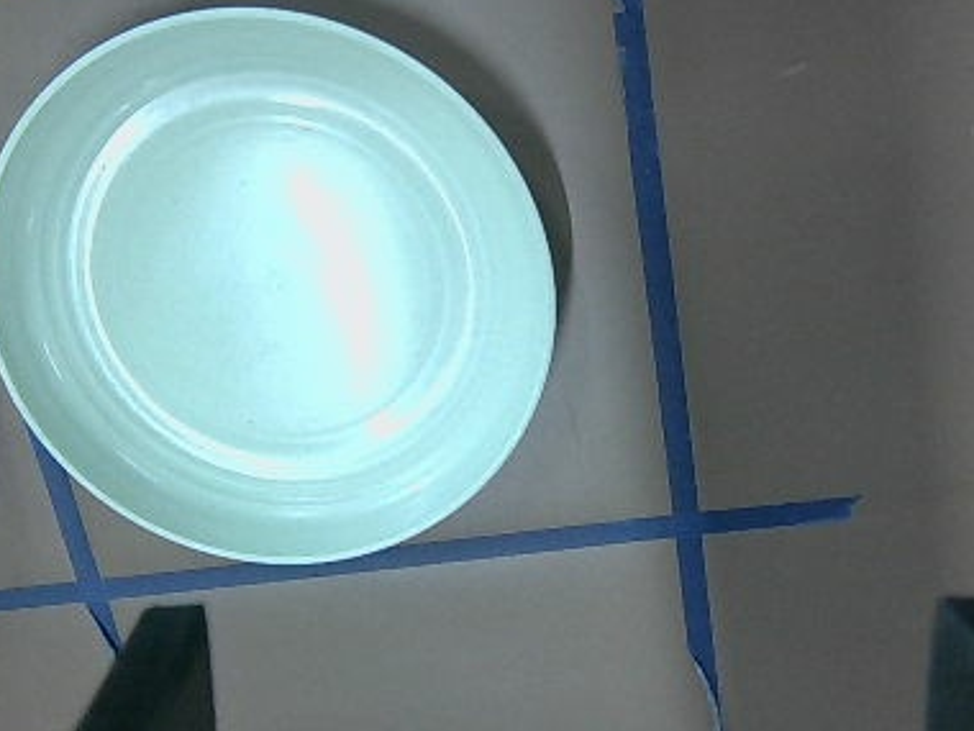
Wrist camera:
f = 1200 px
How much should the hand move in the plane at right angles to the fingers to point right at the pale mint plate at (265, 270)?
[A] 93 mm left, then 8 mm up
[B] 93 mm right, then 8 mm up
-> A
would 600 mm of forward travel leave the gripper short of the pale mint plate at (265, 270)
[A] Yes
[B] No
-> B
